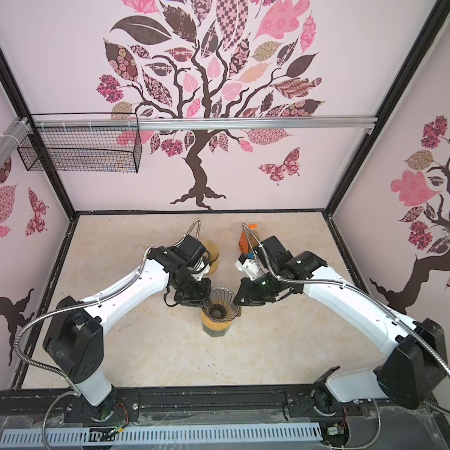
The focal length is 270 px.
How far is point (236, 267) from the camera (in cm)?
77.8
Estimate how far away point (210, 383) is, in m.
0.794
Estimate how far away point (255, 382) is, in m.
0.793
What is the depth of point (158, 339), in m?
0.876
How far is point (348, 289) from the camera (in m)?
0.509
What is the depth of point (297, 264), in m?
0.575
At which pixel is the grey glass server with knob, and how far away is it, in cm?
(215, 333), 85.9 cm
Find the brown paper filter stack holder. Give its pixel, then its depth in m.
(246, 243), 1.013 m
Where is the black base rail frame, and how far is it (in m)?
(293, 408), 0.746 m
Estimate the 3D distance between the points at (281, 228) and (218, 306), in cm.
54.1
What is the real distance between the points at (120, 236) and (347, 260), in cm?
95.4
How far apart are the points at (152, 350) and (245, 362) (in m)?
0.292
